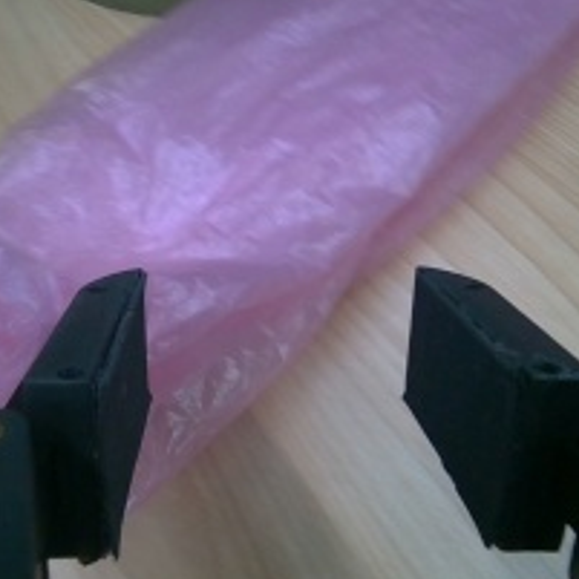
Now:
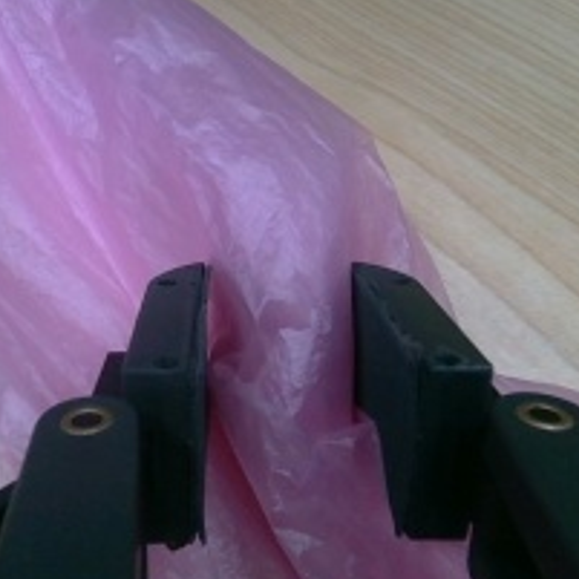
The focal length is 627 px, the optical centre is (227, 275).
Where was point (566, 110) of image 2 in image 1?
out of view
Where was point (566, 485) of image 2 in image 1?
on the gripper
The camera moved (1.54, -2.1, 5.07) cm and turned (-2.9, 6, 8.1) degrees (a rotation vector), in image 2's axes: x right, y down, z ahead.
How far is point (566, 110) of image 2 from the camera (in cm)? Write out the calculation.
In image 1: out of view, so can't triangulate
Estimated depth: about 14.4 cm
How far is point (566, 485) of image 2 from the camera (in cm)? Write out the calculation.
In image 1: it moves with the camera, so can't triangulate
Estimated depth: about 5.8 cm
